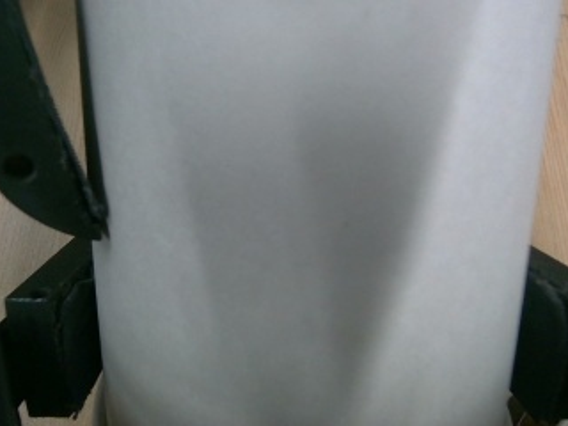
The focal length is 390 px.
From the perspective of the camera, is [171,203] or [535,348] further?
[535,348]

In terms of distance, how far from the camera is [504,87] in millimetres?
50

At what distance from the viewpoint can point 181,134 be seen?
4.7cm

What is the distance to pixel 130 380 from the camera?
0.063 meters

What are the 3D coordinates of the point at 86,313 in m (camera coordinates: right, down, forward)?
(-0.037, 0.019, 0.069)

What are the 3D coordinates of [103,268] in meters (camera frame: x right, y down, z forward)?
(-0.029, 0.009, 0.060)

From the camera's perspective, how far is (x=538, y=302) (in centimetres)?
7.0

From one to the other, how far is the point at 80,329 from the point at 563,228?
0.211m

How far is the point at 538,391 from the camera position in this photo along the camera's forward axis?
73 mm

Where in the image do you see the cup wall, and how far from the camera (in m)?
[313, 205], 0.050 m

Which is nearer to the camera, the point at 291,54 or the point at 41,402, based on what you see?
the point at 291,54

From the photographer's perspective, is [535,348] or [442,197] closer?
[442,197]

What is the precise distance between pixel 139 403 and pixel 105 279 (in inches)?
0.89

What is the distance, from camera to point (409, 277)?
0.054 meters

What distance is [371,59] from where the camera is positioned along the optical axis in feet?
0.146

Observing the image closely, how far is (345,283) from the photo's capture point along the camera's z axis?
53 mm

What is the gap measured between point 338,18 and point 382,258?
1.18 inches
